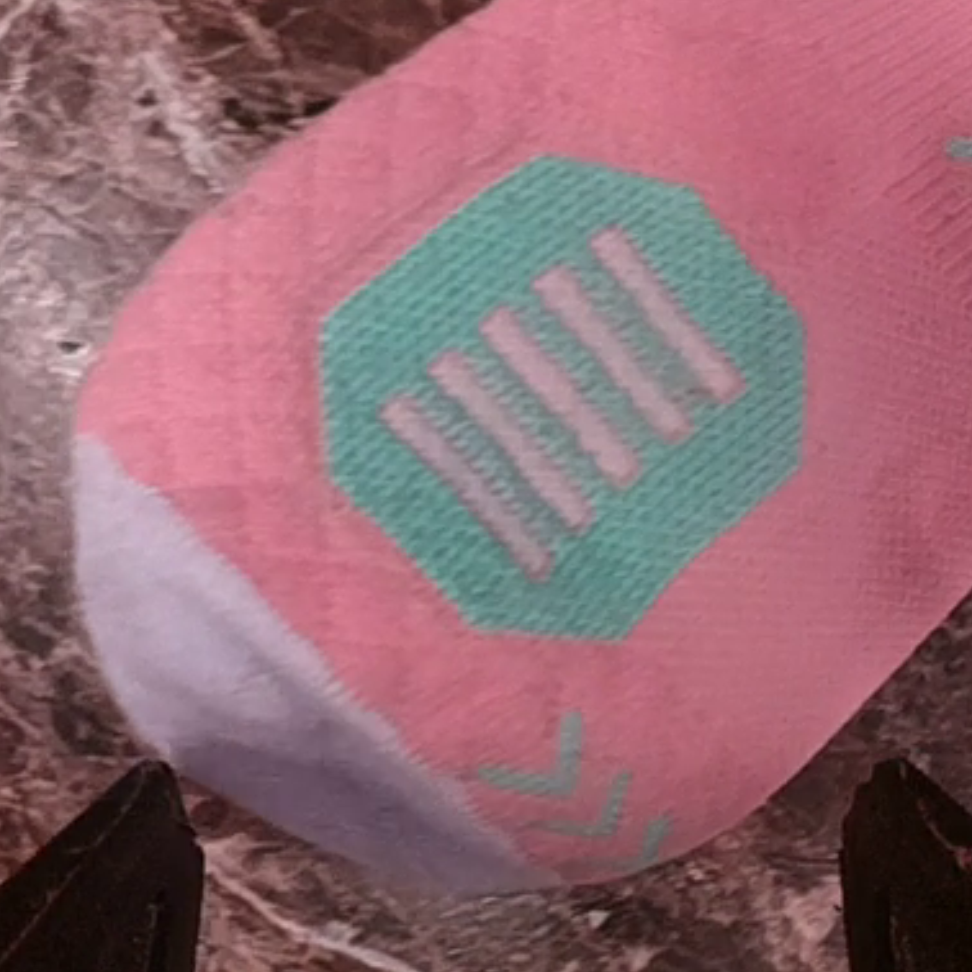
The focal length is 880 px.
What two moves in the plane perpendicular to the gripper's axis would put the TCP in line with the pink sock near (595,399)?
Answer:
right by 0.8cm / up by 5.0cm
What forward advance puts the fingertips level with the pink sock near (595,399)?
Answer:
2.2cm
